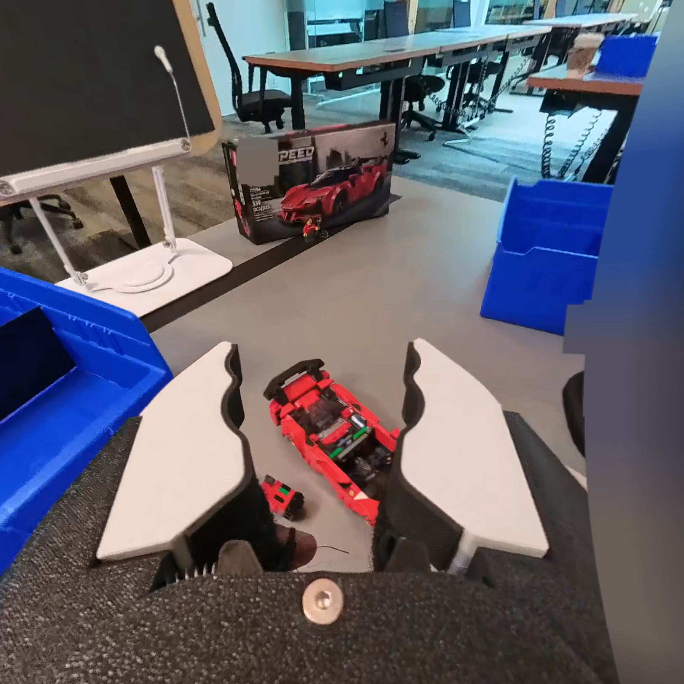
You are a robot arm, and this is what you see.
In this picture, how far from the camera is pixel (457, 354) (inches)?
I'd say 15.2 inches.

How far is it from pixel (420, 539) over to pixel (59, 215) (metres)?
Around 3.090 metres, point to point.

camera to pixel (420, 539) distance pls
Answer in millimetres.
About 69 millimetres.

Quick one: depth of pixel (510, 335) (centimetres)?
Maybe 41.3 centimetres.

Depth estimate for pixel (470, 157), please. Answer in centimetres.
It's about 323.1 centimetres away.

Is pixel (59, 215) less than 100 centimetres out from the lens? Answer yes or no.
no

